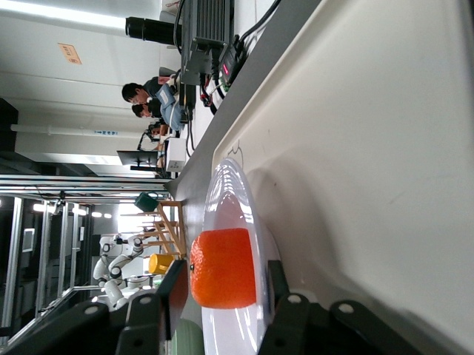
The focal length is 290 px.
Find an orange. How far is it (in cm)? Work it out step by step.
Location: (223, 276)
Opposite edges: (218, 230), (224, 308)
Apparent size = √((224 − 218)² + (308 − 230)²) = 78 px
Real size ≈ 5.7 cm
Distance = focal length × real size ÷ apparent size = 290 × 5.7 ÷ 78 = 21.2 cm
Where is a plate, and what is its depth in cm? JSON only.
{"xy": [234, 330], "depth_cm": 28.1}
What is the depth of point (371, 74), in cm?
12.8
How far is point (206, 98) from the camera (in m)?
0.522
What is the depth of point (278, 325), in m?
0.093
